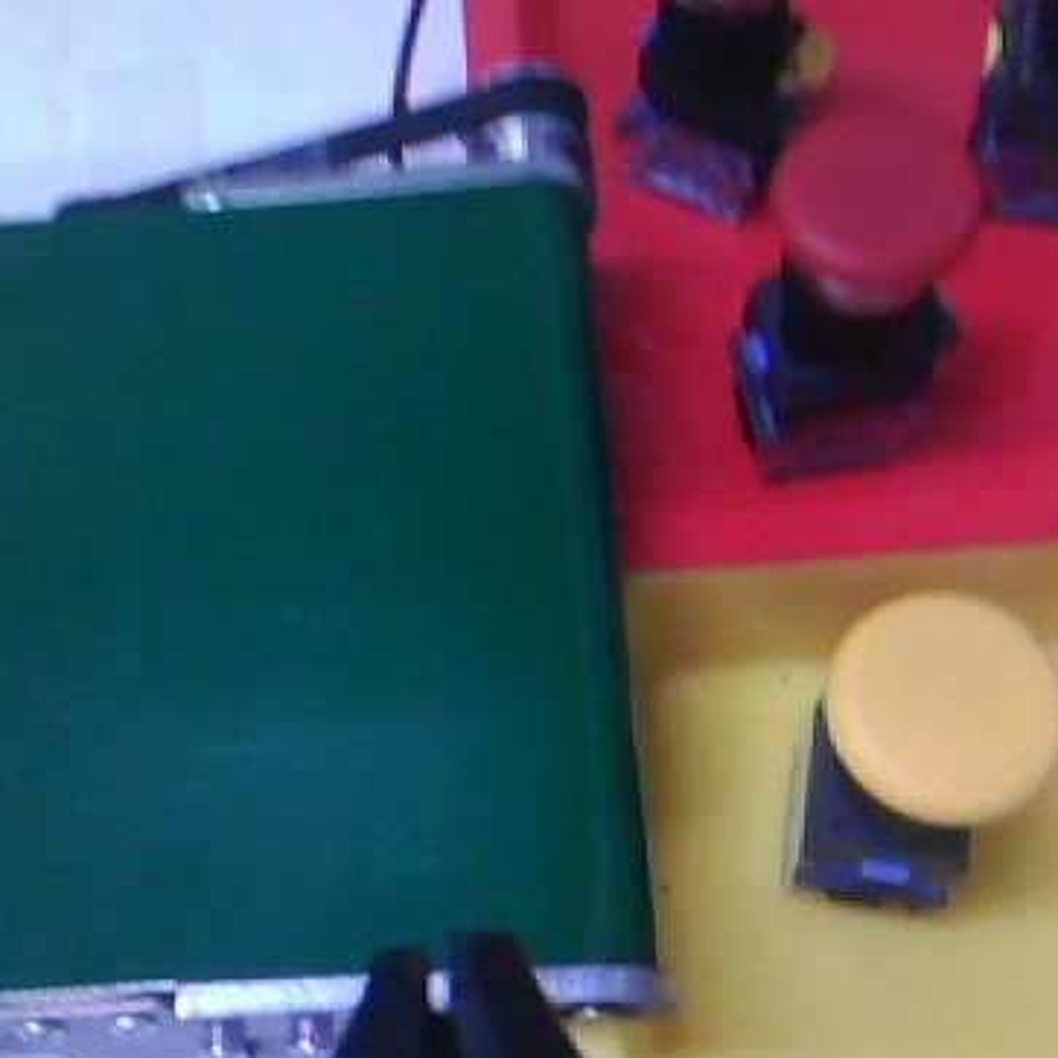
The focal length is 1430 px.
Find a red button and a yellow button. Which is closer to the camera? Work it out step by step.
Red button: at (872, 187), depth ≈ 26.2 cm
Yellow button: at (945, 692), depth ≈ 23.0 cm
Comparison: 23.0 < 26.2
Closer: yellow button
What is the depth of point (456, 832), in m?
0.24
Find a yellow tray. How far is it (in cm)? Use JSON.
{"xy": [972, 1047], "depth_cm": 28.5}
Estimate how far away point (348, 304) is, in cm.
27.3
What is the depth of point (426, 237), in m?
0.28
